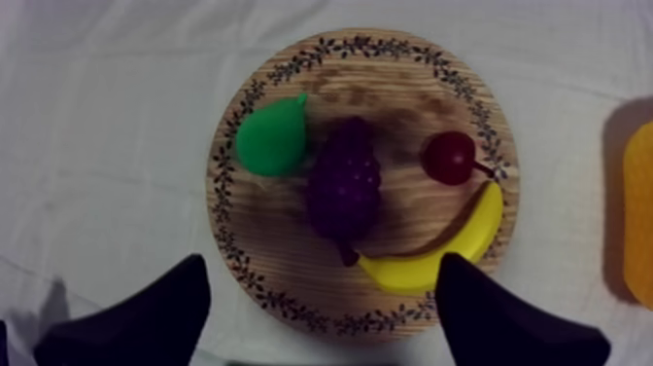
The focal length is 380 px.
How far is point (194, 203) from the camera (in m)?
0.381
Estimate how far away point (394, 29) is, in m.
0.363
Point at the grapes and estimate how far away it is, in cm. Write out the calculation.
Location: (345, 190)
Edges: (343, 123), (343, 260)
Size in pixels = 260 - 123 = 137 px
True size ≈ 12.1 cm
Depth = focal length * true size / size in pixels = 380 * 12.1 / 137 = 33.6 cm
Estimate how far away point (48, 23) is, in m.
0.438
